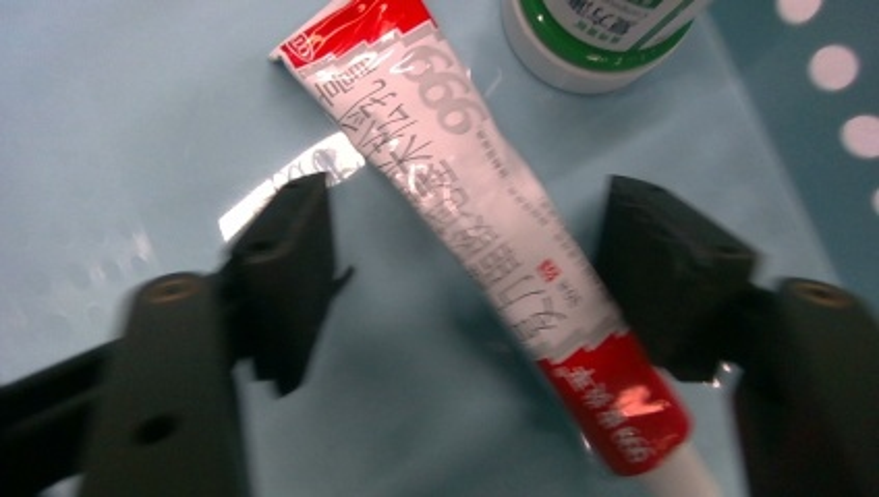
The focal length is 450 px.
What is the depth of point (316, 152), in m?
0.106
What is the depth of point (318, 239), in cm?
8.3
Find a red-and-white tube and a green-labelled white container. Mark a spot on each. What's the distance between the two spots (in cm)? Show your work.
Red-and-white tube: pixel (488, 239), depth ≈ 8.8 cm
Green-labelled white container: pixel (591, 36), depth ≈ 8.5 cm
Offset across the image ≈ 4.3 cm
Depth offset = 8.8 − 8.5 = 0.3 cm
Distance = √(offset across the image² + depth offset²) = √(4.3² + 0.3²) = 4.3 cm
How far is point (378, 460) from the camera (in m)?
0.108
